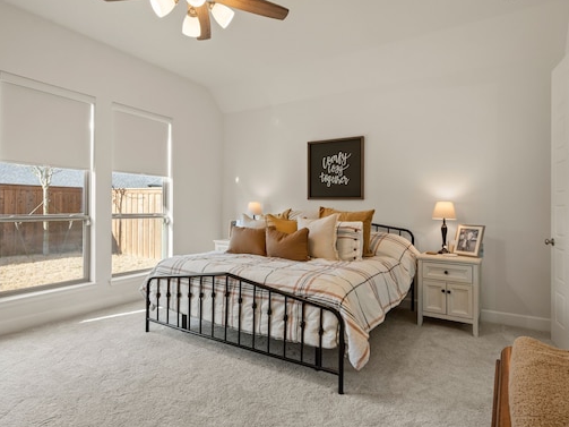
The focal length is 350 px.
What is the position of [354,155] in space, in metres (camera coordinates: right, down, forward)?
(0.89, -0.74, 4.39)

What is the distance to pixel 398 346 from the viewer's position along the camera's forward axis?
9.80ft

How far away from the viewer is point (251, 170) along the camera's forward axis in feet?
17.4

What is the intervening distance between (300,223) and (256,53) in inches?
82.6

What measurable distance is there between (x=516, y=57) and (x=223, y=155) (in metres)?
4.04

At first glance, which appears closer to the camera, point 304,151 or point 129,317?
point 129,317

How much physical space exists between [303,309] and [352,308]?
33 cm

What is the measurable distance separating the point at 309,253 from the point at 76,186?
2.75 metres

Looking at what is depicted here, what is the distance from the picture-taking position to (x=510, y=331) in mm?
3336

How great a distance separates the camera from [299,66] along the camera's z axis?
4.39 metres

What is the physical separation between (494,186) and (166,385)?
11.6ft

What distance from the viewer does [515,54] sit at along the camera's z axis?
3.43 metres

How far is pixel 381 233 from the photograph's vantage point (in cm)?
380

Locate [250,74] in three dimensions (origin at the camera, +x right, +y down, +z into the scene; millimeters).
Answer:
(-465, -1908, 4719)

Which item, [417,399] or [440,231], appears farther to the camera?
[440,231]

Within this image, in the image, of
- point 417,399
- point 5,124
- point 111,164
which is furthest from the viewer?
point 111,164

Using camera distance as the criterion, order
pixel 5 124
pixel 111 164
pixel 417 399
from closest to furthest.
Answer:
pixel 417 399
pixel 5 124
pixel 111 164

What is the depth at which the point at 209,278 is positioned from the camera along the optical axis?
2862mm

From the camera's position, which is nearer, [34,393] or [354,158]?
[34,393]

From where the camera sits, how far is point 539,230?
11.2ft

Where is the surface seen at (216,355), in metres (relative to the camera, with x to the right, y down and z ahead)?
(-0.54, 1.12, 2.77)

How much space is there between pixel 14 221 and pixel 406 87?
4.45m

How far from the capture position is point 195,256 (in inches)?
133
